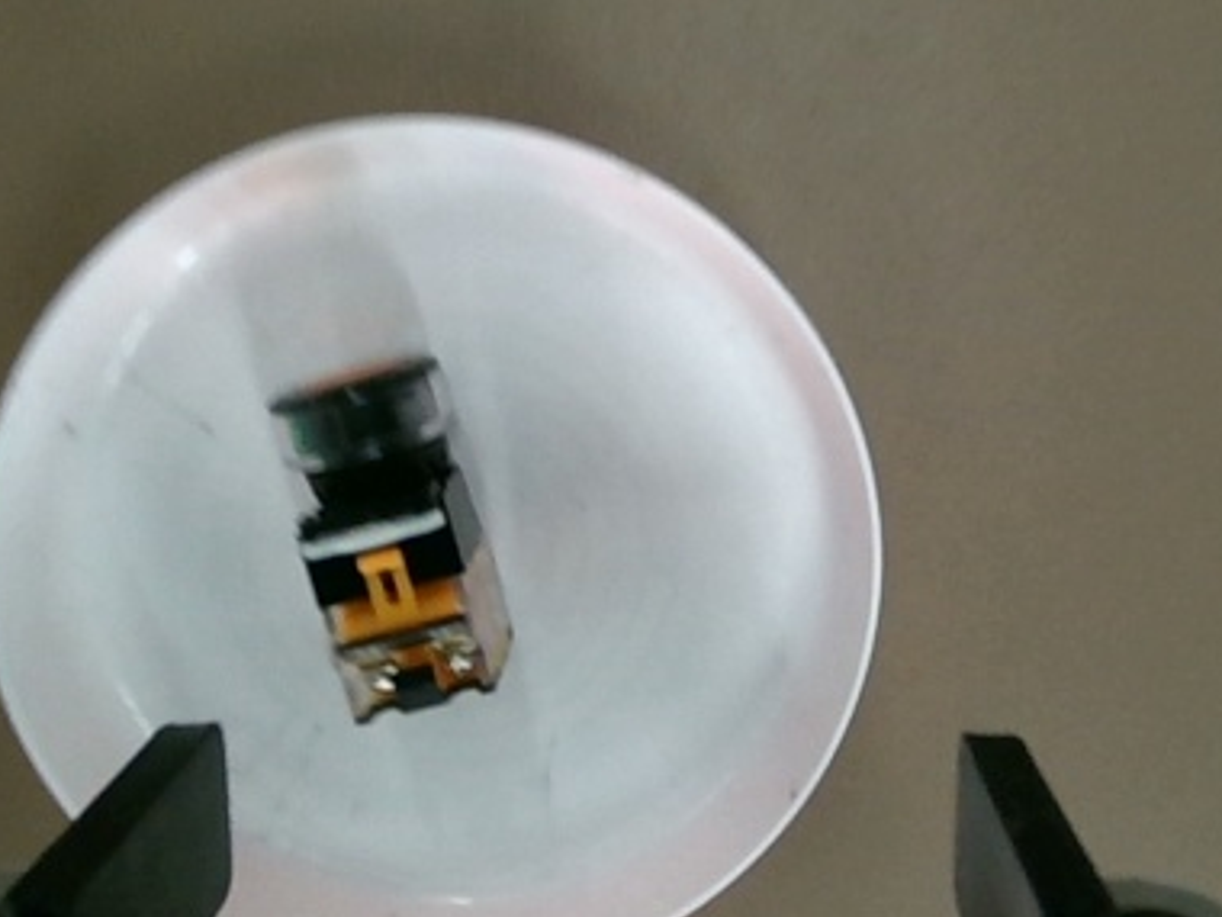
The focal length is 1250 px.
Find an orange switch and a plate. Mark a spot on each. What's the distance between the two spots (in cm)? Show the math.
Orange switch: at (387, 545), depth ≈ 23.9 cm
Plate: at (715, 464), depth ≈ 27.1 cm
Gap in the image plane ≈ 6.5 cm
Depth gap = 27.1 - 23.9 = 3.2 cm
Total distance = √(gap in the image plane² + depth gap²) = √(6.5² + 3.2²) = 7.2 cm
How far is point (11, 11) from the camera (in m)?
0.257
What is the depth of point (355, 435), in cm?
24.1
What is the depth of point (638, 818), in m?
0.278
